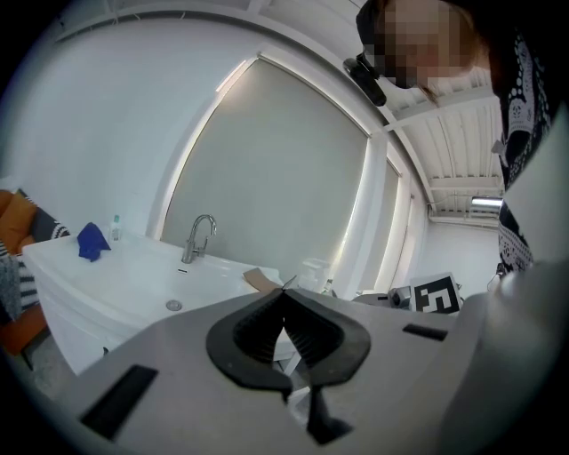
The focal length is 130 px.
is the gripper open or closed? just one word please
open

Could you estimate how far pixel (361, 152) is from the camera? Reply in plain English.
The photo places pixel (361, 152) at a depth of 139.9 cm.

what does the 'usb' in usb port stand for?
universal serial bus

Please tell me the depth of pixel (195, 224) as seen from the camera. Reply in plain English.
Pixel (195, 224) lies at roughly 55.2 cm from the camera.

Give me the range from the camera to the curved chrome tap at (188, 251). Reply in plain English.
The z-distance from the camera to the curved chrome tap at (188, 251) is 55.0 cm.

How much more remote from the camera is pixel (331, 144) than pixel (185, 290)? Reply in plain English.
Pixel (331, 144) is more remote from the camera than pixel (185, 290) by 69.4 cm.

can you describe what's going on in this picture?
it's a wide fisheye view of a bright white room, with a gripper's dark jaws in front and a white sink or tub with a chrome tap behind them. a blue cloth and a small bottle sit on the white surface, and there are orange and striped cushions off to the left. a person wearing a dark patterned top is leaning in at the upper right, near a black and white square marker.

